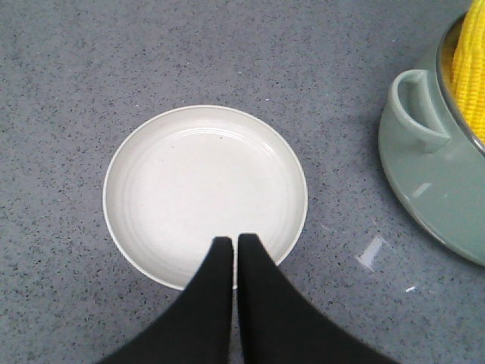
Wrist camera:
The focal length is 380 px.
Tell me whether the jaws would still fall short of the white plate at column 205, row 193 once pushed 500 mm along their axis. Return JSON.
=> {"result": false}
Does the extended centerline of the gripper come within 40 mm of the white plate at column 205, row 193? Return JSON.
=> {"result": false}
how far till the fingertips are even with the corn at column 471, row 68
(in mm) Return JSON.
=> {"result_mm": 221}
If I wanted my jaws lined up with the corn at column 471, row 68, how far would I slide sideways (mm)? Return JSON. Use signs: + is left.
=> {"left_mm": -202}
